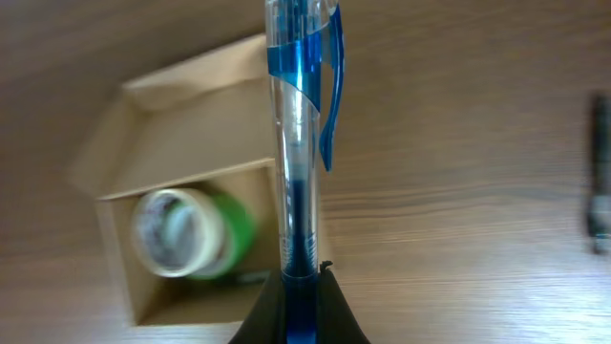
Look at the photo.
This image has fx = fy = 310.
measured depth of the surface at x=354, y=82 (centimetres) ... 33
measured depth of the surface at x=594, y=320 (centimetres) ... 28
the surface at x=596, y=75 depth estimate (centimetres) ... 27
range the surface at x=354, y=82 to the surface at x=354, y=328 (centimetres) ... 30
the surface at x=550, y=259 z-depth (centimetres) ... 29
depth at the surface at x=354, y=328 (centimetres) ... 6
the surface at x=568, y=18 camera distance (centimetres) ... 27
